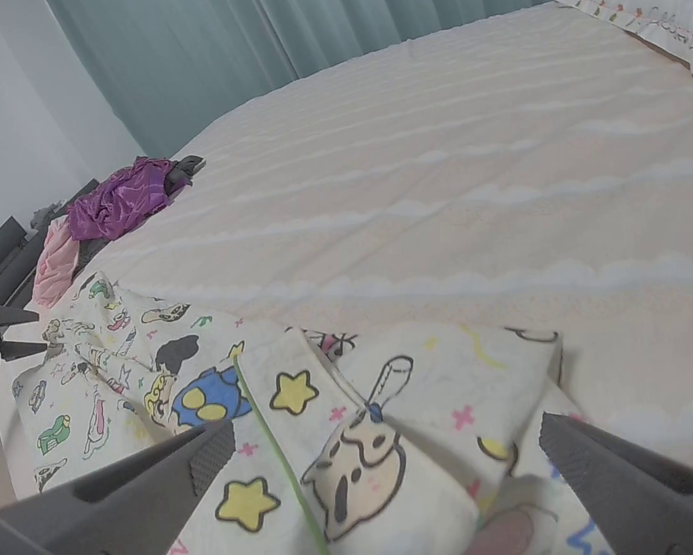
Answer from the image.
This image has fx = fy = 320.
Operator: What's the camera depth reading for pixel (560, 160) in metres? Reply in plain English.
Robot: In camera coordinates, pixel (560, 160) has a depth of 0.200 m.
Operator: Pick the farther one: pixel (205, 109) or pixel (267, 177). Reply in plain English.
Robot: In this photo, of pixel (205, 109) and pixel (267, 177), the more distant one is pixel (205, 109).
Operator: Now determine: pixel (651, 413) or pixel (509, 40), which is farther from the camera? Reply in plain English.
Robot: Of the pair pixel (651, 413) and pixel (509, 40), the one farther out is pixel (509, 40).
Operator: Say the depth of pixel (113, 235). Answer in metres. Reply in plain English.
Robot: Relative to the camera, pixel (113, 235) sits at a depth of 0.653 m.
Operator: What's the spatial distance between pixel (113, 235) and pixel (509, 40) in metres? Reply in plain English.
Robot: From pixel (113, 235) to pixel (509, 40) it is 0.936 m.
Operator: Can you tell how far pixel (113, 304) is from the camera in metres? Reply in plain English.
Robot: Pixel (113, 304) is at a depth of 0.385 m.
